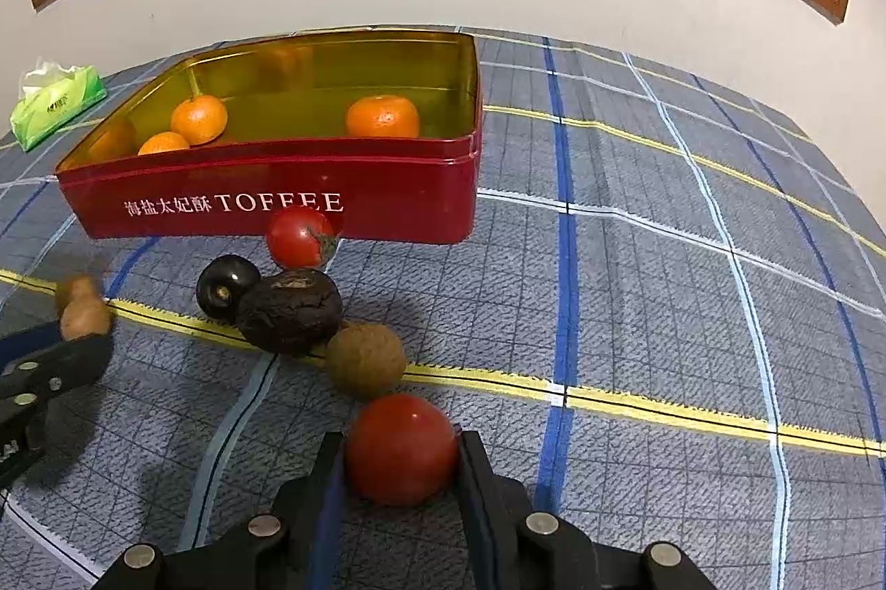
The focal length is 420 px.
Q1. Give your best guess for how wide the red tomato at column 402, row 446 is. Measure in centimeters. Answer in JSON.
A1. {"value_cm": 3.0}

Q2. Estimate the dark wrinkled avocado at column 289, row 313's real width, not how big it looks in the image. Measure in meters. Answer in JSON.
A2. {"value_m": 0.036}

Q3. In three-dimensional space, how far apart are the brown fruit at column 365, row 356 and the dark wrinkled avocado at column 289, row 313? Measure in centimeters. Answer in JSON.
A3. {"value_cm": 2.8}

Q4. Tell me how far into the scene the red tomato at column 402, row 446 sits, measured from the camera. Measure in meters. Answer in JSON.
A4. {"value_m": 0.106}

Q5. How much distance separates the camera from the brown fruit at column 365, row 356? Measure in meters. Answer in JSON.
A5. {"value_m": 0.129}

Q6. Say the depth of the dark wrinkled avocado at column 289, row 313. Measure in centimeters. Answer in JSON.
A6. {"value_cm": 13.2}

